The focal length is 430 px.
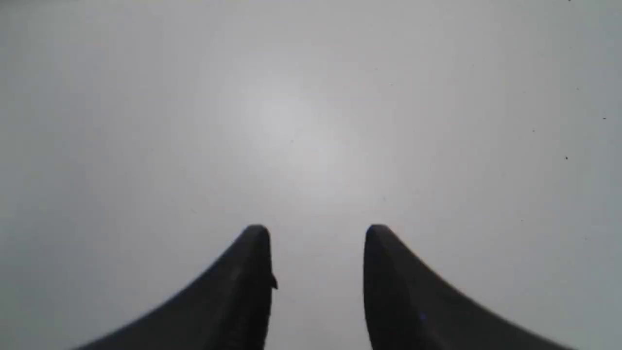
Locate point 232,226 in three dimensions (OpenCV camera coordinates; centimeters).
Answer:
(-4.8, 3.8, 25.1)

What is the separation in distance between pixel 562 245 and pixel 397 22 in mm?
158

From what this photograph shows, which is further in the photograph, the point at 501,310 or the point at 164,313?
the point at 501,310

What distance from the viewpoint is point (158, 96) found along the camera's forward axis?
0.277m

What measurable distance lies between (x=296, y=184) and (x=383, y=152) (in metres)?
0.054

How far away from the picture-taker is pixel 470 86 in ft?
0.840

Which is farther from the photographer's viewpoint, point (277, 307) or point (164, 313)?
point (277, 307)

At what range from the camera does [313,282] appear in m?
0.239

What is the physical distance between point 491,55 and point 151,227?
225 mm

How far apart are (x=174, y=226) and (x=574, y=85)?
0.802ft

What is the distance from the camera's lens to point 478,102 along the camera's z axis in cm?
25.3

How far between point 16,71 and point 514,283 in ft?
1.098

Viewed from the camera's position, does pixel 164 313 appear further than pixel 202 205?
No

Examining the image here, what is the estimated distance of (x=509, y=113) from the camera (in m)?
0.250

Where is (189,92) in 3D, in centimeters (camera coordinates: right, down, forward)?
(-7.9, -4.3, 27.5)

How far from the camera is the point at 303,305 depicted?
0.775 ft

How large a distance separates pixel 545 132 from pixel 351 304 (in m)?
0.144

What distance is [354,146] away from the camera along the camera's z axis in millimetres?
255

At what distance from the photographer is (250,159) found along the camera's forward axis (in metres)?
0.260

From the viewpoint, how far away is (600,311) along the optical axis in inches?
8.69

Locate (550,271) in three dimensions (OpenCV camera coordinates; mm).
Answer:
(123, 58, 228)
